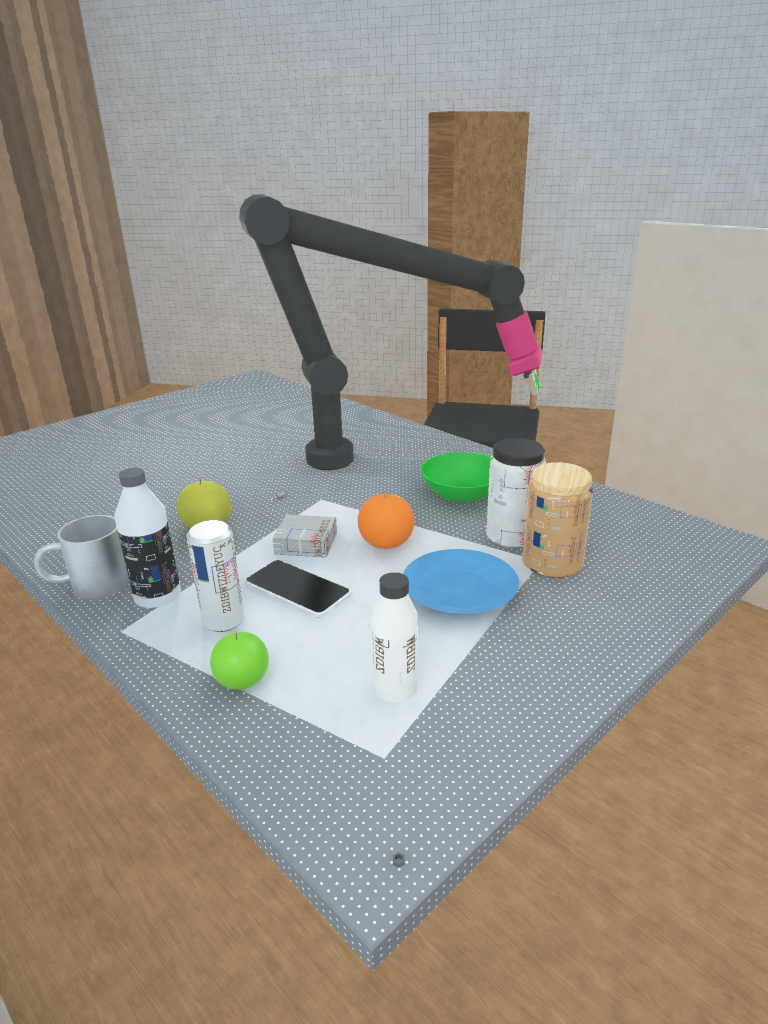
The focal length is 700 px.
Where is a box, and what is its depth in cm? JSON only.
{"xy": [305, 536], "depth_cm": 101.4}
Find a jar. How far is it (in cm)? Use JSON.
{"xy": [557, 519], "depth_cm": 90.6}
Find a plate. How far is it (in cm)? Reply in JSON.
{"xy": [461, 581], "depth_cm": 94.6}
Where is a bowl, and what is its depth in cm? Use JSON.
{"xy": [458, 475], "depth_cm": 122.5}
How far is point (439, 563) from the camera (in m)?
0.97
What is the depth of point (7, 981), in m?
1.38
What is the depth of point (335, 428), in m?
1.27
